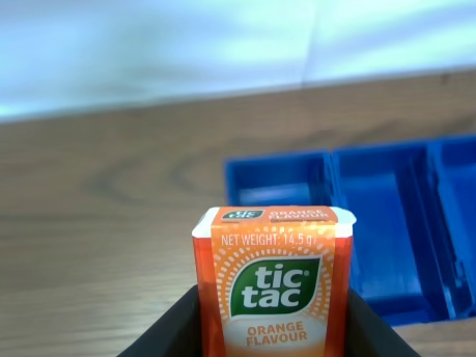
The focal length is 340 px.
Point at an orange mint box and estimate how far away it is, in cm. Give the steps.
Position in the image: (272, 250)
Edges: (199, 288), (347, 288)
Size in pixels = 347 - 199 = 148 px
Real size ~ 3.4 cm
Depth = focal length * real size / size in pixels = 340 * 3.4 / 148 = 7.8 cm
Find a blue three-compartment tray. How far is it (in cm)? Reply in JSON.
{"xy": [464, 254], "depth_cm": 28.5}
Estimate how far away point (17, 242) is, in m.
0.363
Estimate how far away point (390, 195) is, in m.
0.382
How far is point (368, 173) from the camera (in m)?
0.378
